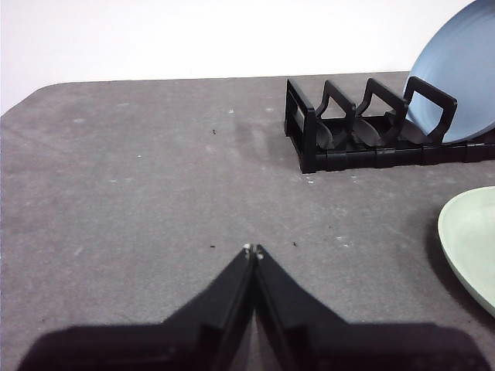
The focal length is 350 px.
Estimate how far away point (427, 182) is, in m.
0.393
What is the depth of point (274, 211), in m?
0.351
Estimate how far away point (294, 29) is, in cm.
72.4
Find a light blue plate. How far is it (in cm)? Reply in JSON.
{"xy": [456, 62], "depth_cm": 47.2}
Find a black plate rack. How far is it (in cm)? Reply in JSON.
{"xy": [354, 141], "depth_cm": 45.6}
